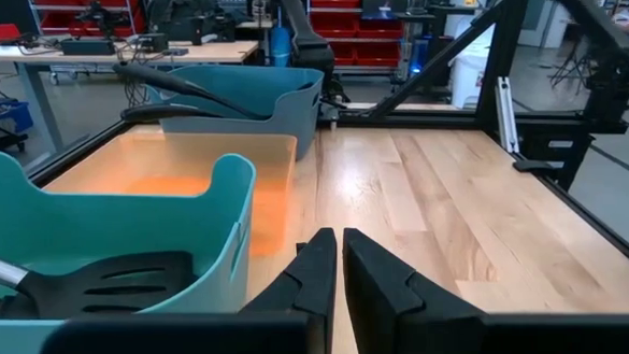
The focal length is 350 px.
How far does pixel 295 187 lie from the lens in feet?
1.60

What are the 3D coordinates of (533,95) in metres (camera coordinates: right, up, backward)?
(2.107, 0.784, -3.383)

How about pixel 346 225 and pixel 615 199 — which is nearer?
pixel 346 225

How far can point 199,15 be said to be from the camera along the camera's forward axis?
2.51 metres

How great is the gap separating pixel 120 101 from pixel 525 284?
3751mm

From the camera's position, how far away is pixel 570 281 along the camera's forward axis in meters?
0.33

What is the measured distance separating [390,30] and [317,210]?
362.9cm

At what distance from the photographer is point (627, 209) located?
1726 millimetres

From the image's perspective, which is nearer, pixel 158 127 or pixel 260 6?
pixel 158 127

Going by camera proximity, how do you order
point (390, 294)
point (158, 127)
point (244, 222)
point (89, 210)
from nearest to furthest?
1. point (390, 294)
2. point (244, 222)
3. point (89, 210)
4. point (158, 127)

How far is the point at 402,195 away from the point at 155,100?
0.40m

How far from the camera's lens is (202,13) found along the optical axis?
2550mm

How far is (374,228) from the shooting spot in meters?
0.40

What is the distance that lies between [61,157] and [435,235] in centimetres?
53.4

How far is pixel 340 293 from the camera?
1.023 ft

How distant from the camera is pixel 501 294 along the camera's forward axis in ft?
1.03

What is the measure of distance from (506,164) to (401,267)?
1.875ft

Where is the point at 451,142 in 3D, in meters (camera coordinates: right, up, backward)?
(0.250, 0.063, -0.643)

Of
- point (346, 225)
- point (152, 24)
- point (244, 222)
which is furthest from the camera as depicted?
point (152, 24)

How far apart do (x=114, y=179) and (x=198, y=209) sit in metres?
0.24

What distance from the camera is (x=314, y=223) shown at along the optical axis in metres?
0.41

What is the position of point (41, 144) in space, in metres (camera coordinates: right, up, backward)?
(-2.065, 0.243, -2.575)

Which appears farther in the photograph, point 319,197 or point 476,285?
point 319,197
